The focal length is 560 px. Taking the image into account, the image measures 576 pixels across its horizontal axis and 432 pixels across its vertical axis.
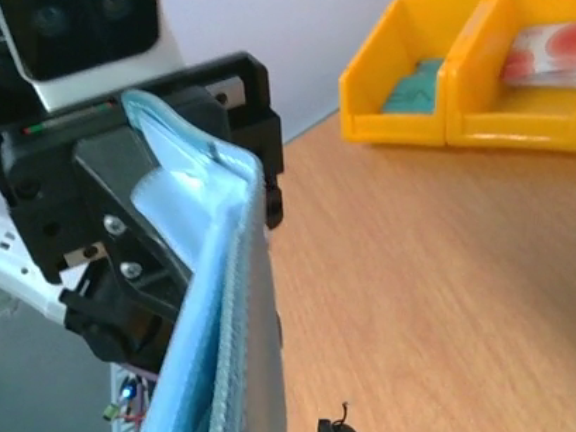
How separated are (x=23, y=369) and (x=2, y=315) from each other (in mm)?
142

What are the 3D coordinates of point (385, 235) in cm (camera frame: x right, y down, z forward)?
(9.1, 1.9, 53.2)

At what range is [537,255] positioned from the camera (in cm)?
44.7

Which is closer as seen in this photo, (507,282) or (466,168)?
(507,282)

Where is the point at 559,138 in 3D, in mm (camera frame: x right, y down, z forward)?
(221, -62, 474)

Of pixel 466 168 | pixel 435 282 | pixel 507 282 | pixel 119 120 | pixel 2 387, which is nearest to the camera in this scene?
pixel 119 120

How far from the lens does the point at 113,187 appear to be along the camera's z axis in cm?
15.2

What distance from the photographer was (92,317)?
1.401ft

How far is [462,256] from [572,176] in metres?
0.11

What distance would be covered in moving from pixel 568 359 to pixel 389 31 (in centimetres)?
40.0

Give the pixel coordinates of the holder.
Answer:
(226, 387)

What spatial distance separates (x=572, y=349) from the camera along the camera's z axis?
1.268 feet

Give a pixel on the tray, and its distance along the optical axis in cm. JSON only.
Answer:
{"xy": [473, 127], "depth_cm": 51.9}

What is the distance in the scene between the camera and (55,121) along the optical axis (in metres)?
0.17

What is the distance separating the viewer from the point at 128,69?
0.18 m

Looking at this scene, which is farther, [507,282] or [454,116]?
[454,116]

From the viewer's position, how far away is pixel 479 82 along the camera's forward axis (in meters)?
0.54

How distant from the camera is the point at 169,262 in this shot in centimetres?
14.2

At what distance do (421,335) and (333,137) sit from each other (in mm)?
298
